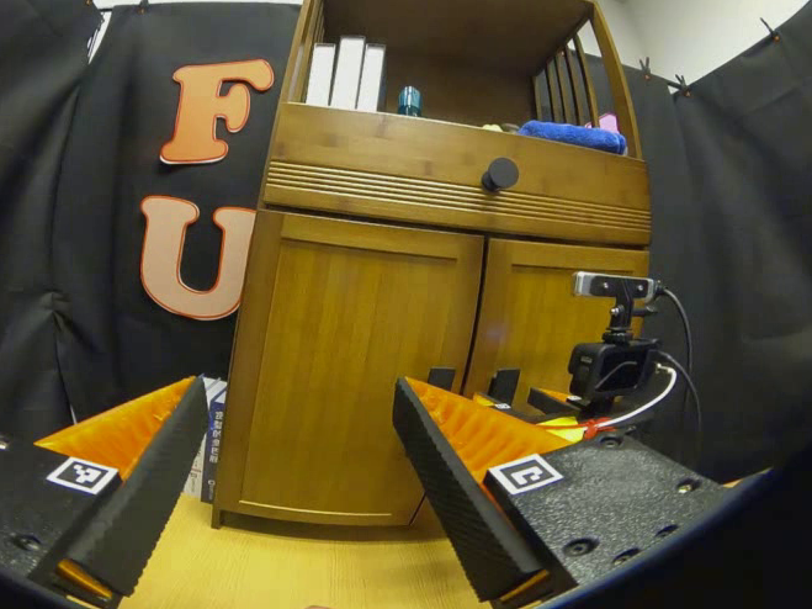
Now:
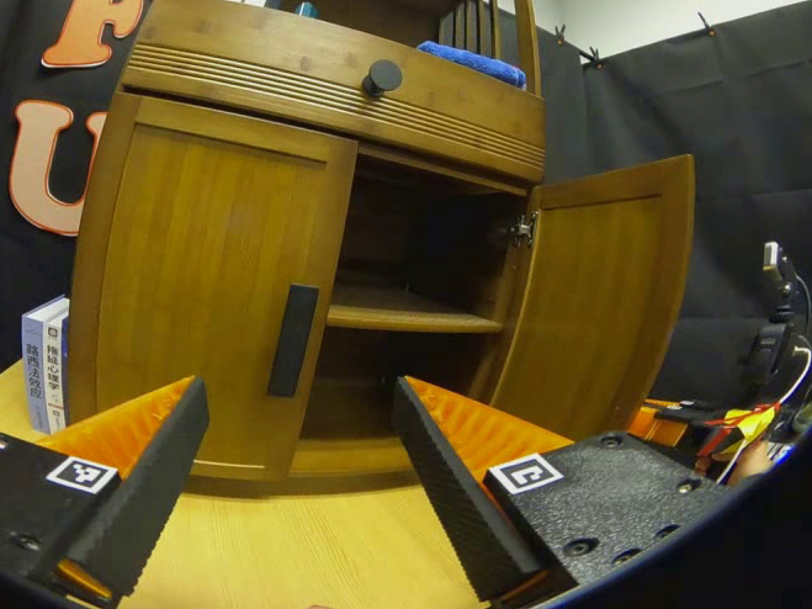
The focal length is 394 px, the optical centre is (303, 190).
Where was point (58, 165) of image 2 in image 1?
[188, 257]
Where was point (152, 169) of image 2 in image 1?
[300, 278]
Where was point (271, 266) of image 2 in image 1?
[411, 354]
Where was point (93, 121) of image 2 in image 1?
[219, 216]
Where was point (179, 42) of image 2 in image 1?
[310, 157]
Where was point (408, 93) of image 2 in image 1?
[524, 183]
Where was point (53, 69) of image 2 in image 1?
[173, 165]
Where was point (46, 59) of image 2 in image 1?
[164, 156]
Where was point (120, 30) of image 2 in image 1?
[232, 124]
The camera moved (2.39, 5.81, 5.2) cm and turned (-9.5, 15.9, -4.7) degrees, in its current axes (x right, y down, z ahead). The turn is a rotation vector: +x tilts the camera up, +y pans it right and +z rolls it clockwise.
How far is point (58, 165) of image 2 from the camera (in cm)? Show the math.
Match in image 1: (188, 257)
Lens distortion: too large to triangulate
Depth: about 73.0 cm
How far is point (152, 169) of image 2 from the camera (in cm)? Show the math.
Match in image 1: (300, 278)
Lens distortion: too large to triangulate
Depth: about 37.9 cm
